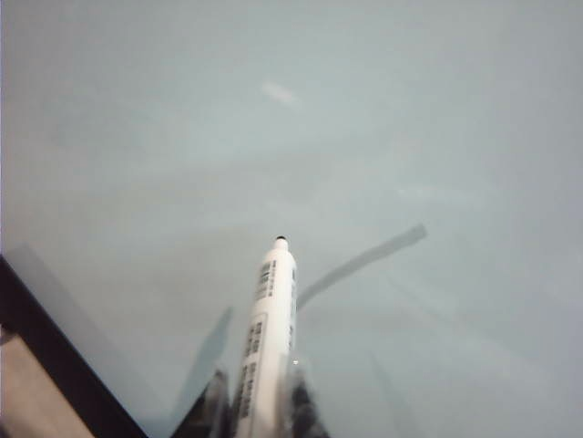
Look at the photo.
Query: Tell me how far into the scene point (10, 255) sits, measured from the camera. Roughly is fine. Tell me briefly.
Result: Roughly 410 mm from the viewpoint.
Query: camera to point (3, 89) distance pls
Roughly is fine. Tell me briefly.
Result: 410 mm, roughly.
Query: In the actual world, point (10, 255) is how far from point (29, 102)? Roughly is fine. Tell me briefly.
Result: Roughly 150 mm.
Query: Give me the range from the camera to point (5, 18). Roughly is fine. Answer in a sentence.
Result: The camera is 414 mm from point (5, 18).
